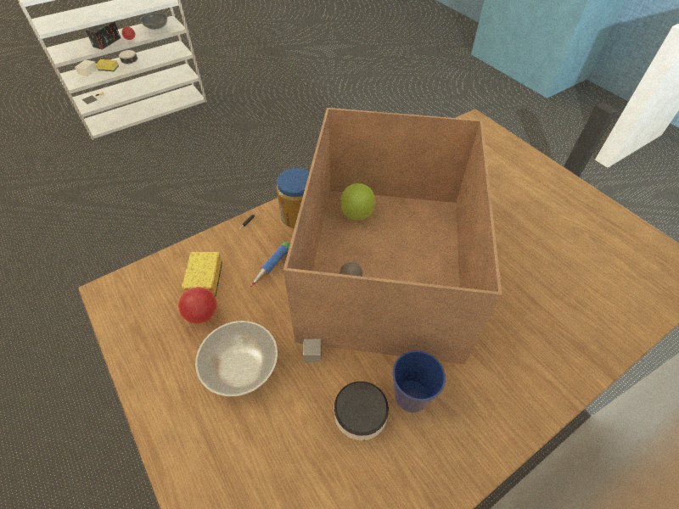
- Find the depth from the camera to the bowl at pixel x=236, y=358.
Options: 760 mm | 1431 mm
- 760 mm
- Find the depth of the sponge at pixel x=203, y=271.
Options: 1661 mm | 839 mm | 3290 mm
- 839 mm
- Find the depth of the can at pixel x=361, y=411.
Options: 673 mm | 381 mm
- 673 mm
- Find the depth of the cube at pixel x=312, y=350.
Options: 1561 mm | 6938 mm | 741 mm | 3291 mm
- 741 mm
